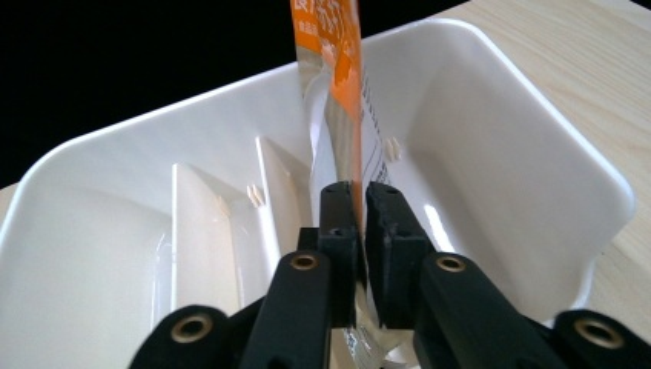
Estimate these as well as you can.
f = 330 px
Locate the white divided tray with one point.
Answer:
column 536, row 154
